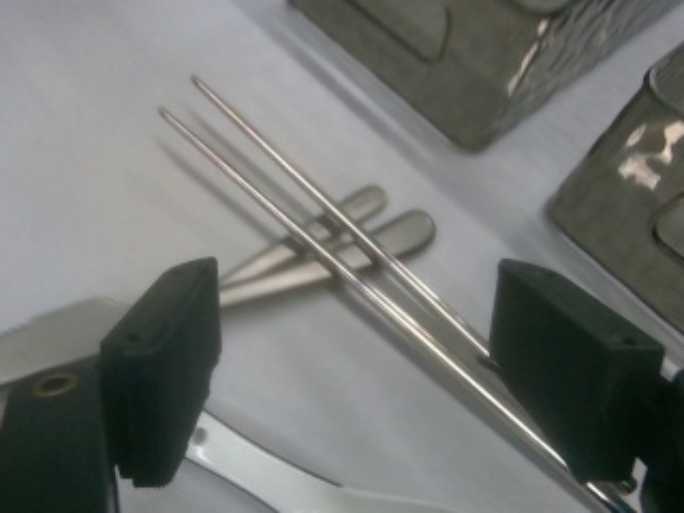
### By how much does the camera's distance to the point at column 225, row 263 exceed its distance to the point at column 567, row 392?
It's 4.6 in deeper.

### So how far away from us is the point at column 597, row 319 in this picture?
3.0 in.

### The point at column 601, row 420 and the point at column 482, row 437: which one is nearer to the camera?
I'd say the point at column 601, row 420.

